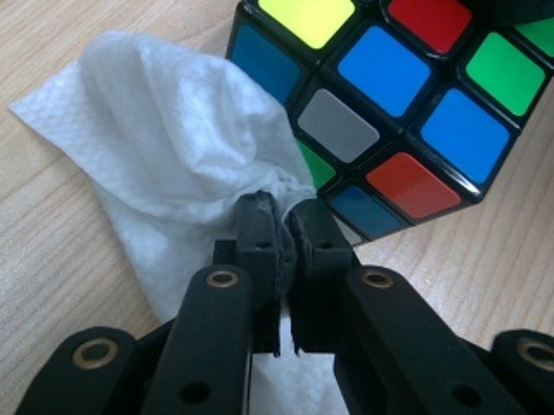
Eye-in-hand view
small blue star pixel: not in frame
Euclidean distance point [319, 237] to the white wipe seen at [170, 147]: 40 millimeters
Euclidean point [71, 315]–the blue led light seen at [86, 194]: not in this picture
